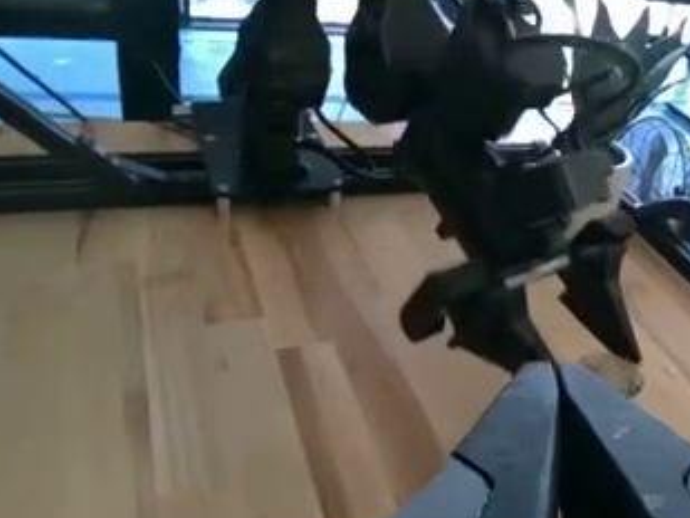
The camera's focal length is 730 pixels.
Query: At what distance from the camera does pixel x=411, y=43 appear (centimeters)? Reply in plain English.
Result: The distance between the lens and pixel x=411, y=43 is 46.8 cm.
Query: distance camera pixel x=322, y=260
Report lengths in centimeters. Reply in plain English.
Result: From the viewpoint of this photo, pixel x=322, y=260 is 65.7 cm away.
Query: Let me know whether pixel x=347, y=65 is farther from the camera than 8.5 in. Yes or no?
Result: yes
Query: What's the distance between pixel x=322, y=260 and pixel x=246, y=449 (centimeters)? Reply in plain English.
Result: The vector from pixel x=322, y=260 to pixel x=246, y=449 has a length of 22.3 cm.
